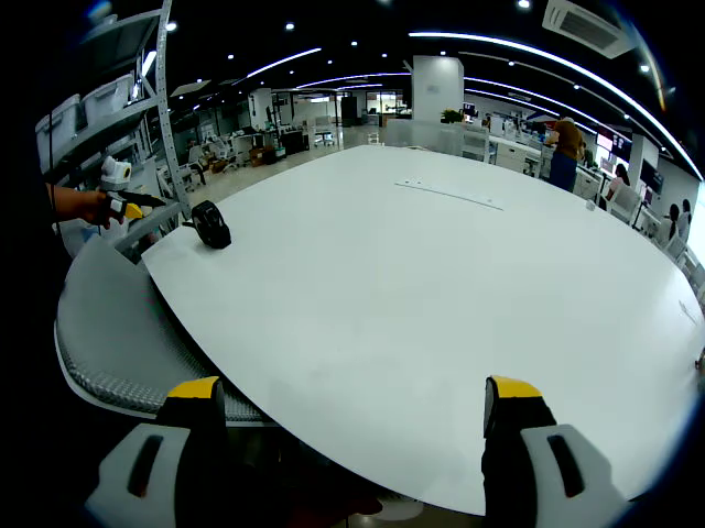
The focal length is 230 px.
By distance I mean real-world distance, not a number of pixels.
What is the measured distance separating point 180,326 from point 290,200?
391 mm

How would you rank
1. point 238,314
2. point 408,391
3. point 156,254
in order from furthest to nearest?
point 156,254 > point 238,314 > point 408,391

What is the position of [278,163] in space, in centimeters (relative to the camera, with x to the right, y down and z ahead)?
(-155.5, -217.5, 409.7)

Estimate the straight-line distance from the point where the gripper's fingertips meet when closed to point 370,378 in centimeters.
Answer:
8.6

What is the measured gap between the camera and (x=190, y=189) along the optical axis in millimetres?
3492

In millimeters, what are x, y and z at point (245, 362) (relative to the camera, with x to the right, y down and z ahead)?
(-118, 96, 215)

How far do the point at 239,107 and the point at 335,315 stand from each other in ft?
23.317

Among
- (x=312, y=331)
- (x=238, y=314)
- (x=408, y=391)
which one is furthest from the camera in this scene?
(x=238, y=314)

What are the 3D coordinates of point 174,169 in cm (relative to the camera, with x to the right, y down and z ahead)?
(-82.7, -46.7, 74.2)

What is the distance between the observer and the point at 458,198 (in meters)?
0.525

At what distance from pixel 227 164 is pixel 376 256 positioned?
539.9 cm

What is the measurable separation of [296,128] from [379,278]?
5.804m

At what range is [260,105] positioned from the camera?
4517 mm

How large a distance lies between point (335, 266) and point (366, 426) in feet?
0.722

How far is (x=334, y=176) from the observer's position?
685 mm

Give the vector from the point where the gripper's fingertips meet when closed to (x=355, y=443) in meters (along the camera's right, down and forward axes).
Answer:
(-0.005, 0.079, 0.028)

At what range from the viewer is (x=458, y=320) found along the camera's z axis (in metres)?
0.247

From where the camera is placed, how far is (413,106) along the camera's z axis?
4.499 meters

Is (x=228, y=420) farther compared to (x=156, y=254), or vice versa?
(x=156, y=254)

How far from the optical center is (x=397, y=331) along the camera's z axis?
9.52 inches

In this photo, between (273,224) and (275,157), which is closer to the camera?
(273,224)

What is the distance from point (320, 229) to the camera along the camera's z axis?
0.421 metres

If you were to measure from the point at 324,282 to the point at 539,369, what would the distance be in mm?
291

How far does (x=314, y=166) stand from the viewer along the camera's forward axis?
0.809 meters

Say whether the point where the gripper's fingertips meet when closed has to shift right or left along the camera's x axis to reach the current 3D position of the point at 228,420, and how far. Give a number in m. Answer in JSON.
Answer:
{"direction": "left", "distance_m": 0.111}

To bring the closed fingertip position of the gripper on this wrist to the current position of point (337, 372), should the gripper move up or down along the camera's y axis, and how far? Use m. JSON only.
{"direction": "down", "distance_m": 0.034}
